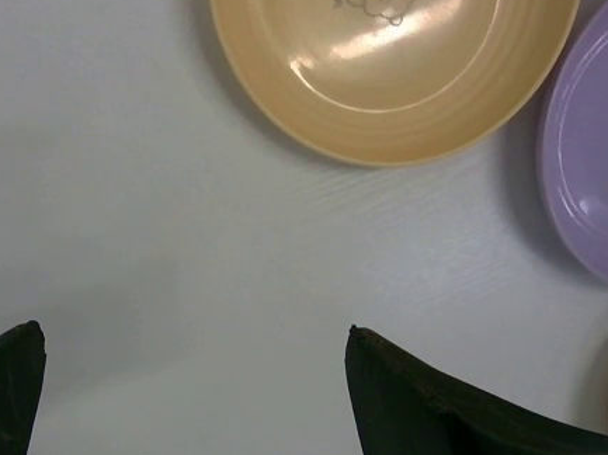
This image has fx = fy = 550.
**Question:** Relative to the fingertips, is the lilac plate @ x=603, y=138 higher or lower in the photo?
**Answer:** The lilac plate @ x=603, y=138 is higher in the photo.

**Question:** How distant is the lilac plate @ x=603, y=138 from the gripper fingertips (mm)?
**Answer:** The fingertips are 310 mm from the lilac plate @ x=603, y=138.

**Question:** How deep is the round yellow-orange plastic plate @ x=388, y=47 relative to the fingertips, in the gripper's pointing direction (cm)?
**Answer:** 20.8 cm in the pointing direction.

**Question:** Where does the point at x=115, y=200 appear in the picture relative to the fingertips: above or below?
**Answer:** In the picture, the point at x=115, y=200 is above the fingertips.

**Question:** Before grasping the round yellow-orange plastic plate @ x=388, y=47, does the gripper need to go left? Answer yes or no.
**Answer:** No.

